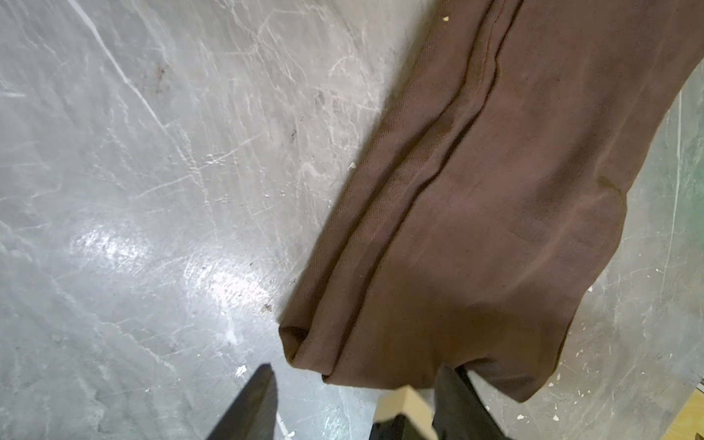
[request] Estimate the camera's range to the spot at pixel (123, 95).
[reply] approximately 16.5 cm
[request] What distance is the spot at pixel (500, 342) from the camera at?
[reply] approximately 32.2 cm
[request] Report the depth difference of the spot at pixel (590, 112) with respect to the spot at pixel (402, 92).
[reply] approximately 5.1 cm
[request] Give the depth of the spot at pixel (270, 418) relative to the camera.
[reply] approximately 9.3 cm
